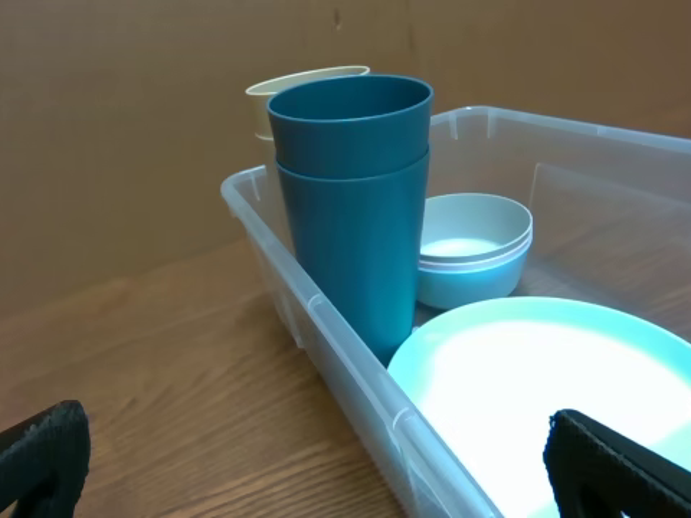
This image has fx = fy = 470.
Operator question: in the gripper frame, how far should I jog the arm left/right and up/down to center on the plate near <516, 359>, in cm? The sideways and vertical offset from the gripper's axis to the plate near <516, 359> is 13.0 centimetres right and 12.4 centimetres down.
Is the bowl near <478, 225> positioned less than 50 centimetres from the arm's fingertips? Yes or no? Yes
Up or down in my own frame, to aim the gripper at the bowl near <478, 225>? In gripper coordinates, the vertical direction toward the bowl near <478, 225> is down.
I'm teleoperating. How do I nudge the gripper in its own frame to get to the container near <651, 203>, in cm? It's 23.4 centimetres right, 3.6 centimetres down and 24.3 centimetres forward.
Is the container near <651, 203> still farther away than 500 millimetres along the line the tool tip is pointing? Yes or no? No
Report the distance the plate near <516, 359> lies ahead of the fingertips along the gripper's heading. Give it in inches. Approx. 7.1 inches.
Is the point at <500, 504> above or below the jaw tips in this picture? In the picture, the point at <500, 504> is below the jaw tips.
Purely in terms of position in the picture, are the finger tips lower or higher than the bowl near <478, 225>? In the picture, the finger tips appear lower than the bowl near <478, 225>.
